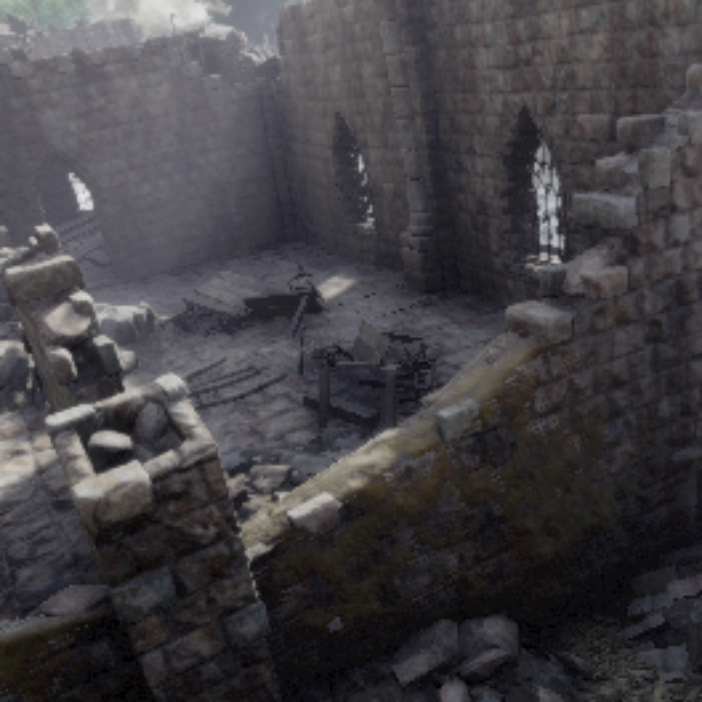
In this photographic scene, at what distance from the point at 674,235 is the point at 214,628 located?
738 centimetres

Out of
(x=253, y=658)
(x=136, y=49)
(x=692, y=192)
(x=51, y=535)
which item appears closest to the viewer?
(x=253, y=658)

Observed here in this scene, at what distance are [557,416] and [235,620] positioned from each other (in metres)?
4.76

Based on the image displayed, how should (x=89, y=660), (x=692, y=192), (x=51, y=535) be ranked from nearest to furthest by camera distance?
(x=89, y=660) → (x=692, y=192) → (x=51, y=535)

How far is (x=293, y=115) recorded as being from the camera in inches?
1055

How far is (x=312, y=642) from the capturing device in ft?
31.8

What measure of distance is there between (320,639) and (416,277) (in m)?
12.3

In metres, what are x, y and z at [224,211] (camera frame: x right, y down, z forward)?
(-4.01, -4.35, 28.60)

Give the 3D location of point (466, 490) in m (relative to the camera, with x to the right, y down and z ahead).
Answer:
(1.45, 1.76, 10.31)

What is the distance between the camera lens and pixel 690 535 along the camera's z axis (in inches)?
482

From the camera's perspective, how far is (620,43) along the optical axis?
45.3 feet

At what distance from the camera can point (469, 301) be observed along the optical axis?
1966 centimetres

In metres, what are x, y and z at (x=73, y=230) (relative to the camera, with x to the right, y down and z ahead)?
(-10.54, -4.42, 34.09)

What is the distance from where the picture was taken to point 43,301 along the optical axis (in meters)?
10.6

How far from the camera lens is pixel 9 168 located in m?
25.6

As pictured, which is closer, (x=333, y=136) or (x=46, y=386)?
(x=46, y=386)

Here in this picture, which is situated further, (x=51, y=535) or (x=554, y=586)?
(x=51, y=535)

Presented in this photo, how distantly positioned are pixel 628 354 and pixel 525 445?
6.23 feet

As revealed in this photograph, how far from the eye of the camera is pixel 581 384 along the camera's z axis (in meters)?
10.8

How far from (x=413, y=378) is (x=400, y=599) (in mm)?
5998

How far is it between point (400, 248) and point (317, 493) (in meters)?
14.0

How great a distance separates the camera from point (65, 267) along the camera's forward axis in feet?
34.8

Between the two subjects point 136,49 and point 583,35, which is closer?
point 583,35
